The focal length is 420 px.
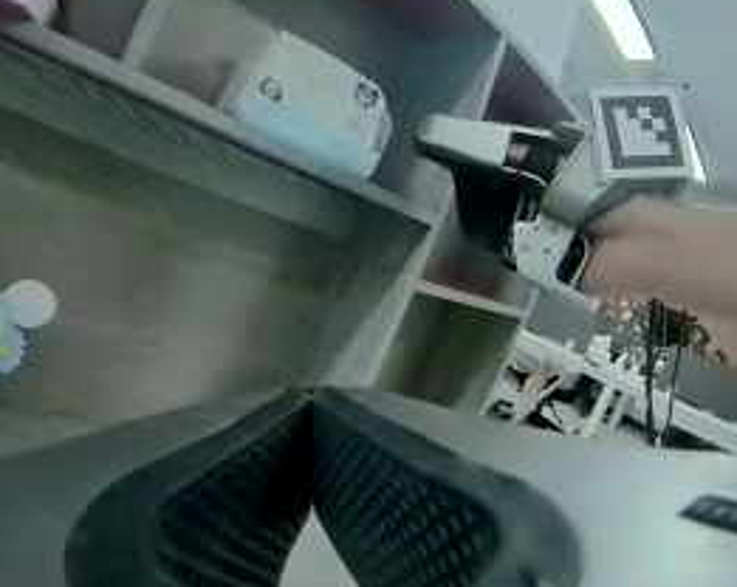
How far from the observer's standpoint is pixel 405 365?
69.6 centimetres

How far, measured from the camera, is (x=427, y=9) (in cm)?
38.3

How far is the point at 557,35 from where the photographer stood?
0.667 metres

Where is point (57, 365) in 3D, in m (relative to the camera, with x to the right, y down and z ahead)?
(-0.303, 0.089, 0.374)

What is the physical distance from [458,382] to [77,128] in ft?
1.963

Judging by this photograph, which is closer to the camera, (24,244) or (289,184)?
(24,244)

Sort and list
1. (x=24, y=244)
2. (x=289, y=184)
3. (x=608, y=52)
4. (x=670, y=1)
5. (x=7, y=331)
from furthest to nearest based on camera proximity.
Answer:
(x=608, y=52) > (x=670, y=1) > (x=289, y=184) > (x=24, y=244) > (x=7, y=331)

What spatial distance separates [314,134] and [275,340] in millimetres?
280

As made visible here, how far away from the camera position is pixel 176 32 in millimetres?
311

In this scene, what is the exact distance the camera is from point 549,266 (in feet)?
0.925

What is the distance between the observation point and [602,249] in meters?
0.277

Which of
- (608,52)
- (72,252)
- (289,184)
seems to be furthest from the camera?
(608,52)

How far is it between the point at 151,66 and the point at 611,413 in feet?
10.044

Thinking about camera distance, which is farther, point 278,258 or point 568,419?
point 568,419

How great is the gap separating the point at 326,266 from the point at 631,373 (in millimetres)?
2382

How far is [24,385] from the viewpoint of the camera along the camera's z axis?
35.9cm

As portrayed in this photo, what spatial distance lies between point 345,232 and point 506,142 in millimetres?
262

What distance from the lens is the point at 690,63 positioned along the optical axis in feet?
7.640

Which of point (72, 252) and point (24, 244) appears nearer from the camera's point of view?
point (24, 244)

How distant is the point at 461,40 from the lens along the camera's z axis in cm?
42.2

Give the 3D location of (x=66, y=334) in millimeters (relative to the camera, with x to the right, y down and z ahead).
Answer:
(-290, 55, 368)

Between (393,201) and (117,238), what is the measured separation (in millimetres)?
262

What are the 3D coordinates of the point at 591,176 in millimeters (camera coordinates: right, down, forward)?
(143, -67, 251)
